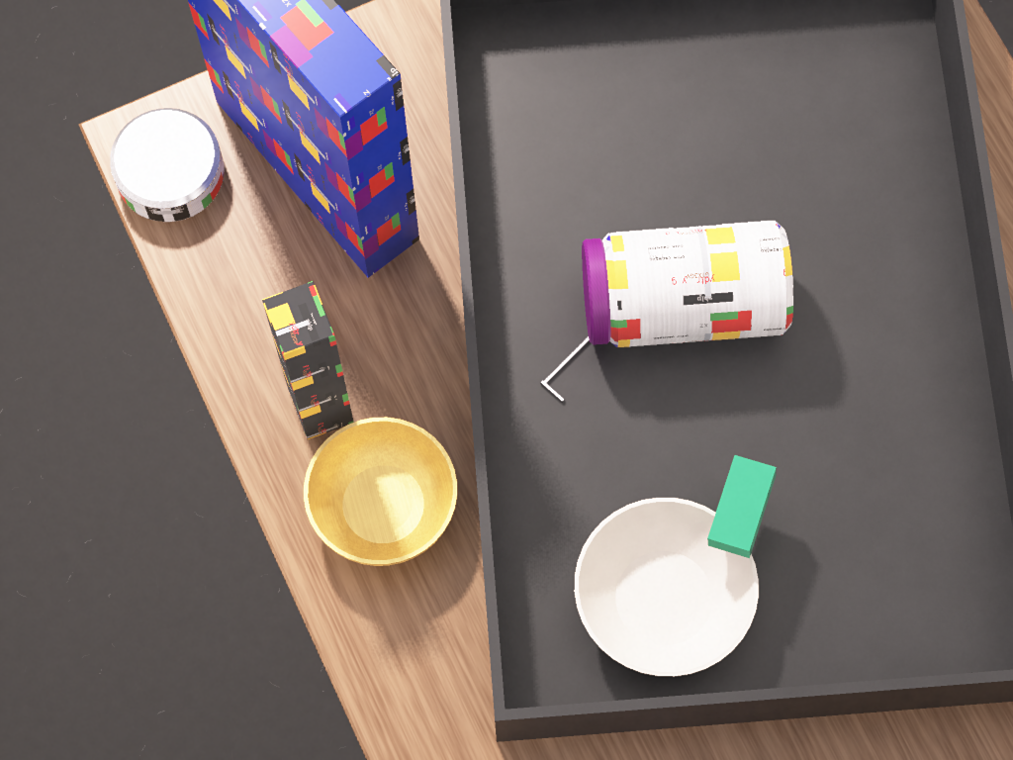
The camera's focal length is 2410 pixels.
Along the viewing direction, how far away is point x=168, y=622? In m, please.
It's 2.61 meters away.

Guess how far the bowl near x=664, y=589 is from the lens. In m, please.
1.76 meters from the camera.

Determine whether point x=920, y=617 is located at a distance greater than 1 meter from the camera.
yes

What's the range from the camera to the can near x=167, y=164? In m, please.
1.85 meters, roughly.

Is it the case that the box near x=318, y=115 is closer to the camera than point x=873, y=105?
yes

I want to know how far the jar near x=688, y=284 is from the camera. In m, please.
I'd say 1.76 meters.

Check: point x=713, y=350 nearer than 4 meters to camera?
yes

